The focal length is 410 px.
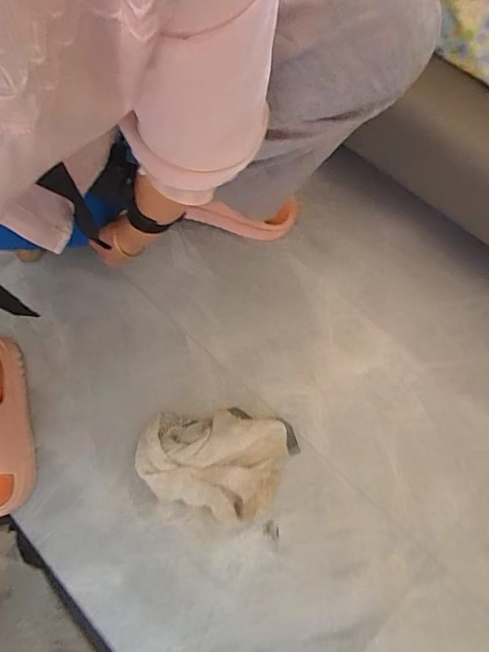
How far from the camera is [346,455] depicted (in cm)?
58.5

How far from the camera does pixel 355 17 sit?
34.8cm

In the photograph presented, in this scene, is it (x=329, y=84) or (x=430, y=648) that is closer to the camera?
(x=329, y=84)

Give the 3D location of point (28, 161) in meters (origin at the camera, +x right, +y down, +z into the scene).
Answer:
(-0.102, -0.076, 0.204)

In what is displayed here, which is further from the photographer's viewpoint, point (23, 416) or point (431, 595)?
point (23, 416)

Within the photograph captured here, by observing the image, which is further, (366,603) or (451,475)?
(451,475)

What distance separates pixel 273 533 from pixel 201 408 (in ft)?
0.679

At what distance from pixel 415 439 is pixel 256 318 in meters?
0.302

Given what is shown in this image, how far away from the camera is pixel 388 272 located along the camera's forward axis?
27.54 inches

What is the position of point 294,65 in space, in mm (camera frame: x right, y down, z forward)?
(43, -219, 374)

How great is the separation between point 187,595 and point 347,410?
33.9 centimetres

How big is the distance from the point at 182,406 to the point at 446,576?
1.418 feet

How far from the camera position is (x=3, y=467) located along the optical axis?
21.73 inches

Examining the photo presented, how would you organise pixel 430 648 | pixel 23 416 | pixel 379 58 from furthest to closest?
pixel 23 416
pixel 430 648
pixel 379 58

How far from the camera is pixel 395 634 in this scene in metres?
0.497

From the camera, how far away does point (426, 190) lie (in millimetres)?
720

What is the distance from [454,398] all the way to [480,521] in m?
0.172

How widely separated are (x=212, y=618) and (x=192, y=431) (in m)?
0.246

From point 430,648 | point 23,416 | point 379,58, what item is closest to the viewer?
point 379,58

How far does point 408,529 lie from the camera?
54.2cm

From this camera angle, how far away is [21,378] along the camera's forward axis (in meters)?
0.634

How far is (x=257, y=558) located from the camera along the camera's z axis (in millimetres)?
539

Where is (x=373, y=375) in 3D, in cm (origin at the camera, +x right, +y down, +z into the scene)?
(20.0, 7.9, 63.2)
